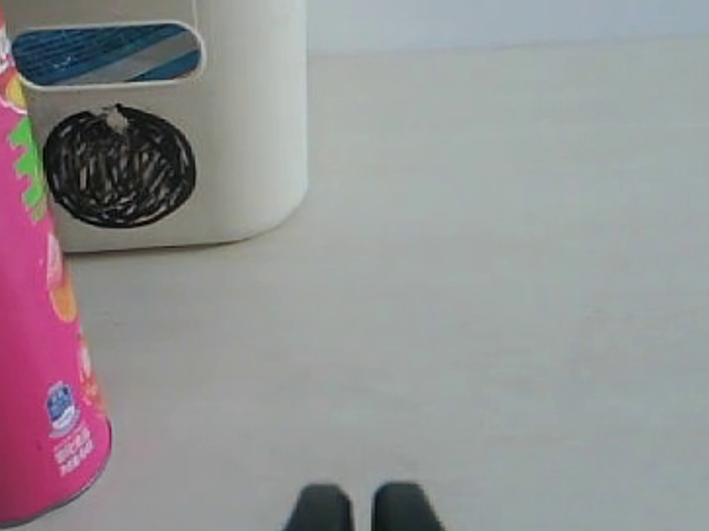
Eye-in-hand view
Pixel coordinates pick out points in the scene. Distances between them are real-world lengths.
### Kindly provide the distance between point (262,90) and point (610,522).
approximately 23 cm

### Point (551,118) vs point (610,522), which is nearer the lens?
point (610,522)

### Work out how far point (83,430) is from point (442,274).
approximately 18 cm

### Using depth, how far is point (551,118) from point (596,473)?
approximately 28 cm

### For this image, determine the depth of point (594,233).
approximately 47 cm

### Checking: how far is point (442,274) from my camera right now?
approximately 45 cm

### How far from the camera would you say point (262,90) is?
approximately 43 cm

